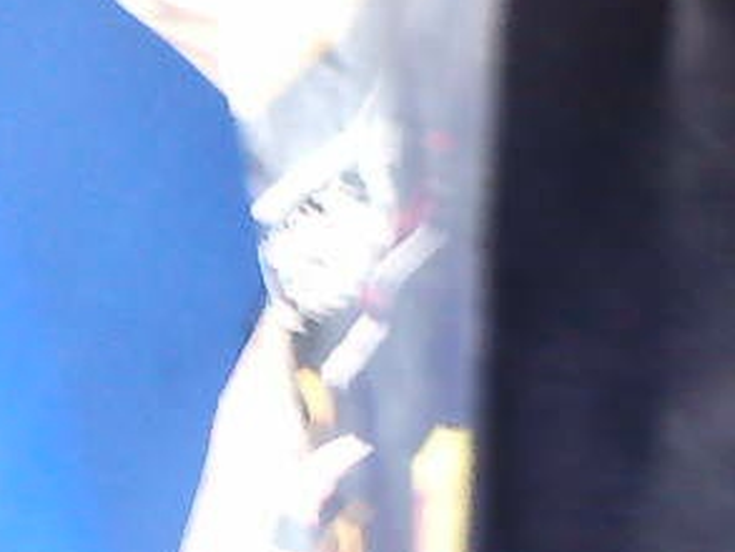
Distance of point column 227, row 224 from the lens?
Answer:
approx. 0.785 m
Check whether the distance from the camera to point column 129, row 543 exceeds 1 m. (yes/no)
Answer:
no
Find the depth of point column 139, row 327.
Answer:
approx. 0.727 m
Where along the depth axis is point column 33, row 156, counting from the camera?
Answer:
approx. 0.721 m
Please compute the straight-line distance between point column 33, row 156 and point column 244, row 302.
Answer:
approx. 0.162 m
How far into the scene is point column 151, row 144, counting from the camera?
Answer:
approx. 0.772 m
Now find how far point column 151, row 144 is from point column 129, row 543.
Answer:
approx. 0.262 m
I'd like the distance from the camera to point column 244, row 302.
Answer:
approx. 0.775 m
